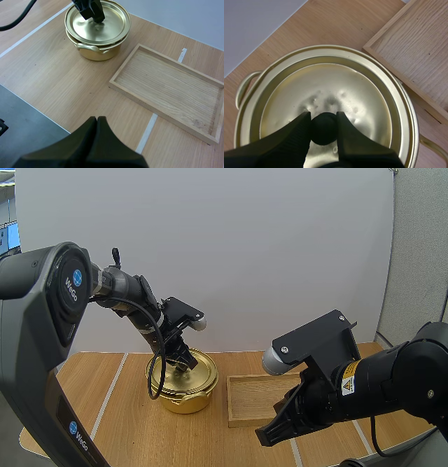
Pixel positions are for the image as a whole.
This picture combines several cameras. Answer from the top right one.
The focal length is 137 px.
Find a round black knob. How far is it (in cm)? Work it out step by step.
Position in the image: (324, 131)
Edge pixels: (324, 112), (324, 145)
Size in the image = 145 - 112 = 33 px
Actual size ≈ 2.8 cm
Distance from the camera = focal length · actual size / size in the image = 137 · 2.8 / 33 = 11.6 cm
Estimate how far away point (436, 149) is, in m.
0.191
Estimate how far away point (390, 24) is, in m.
0.208
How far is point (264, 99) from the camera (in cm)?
14.1
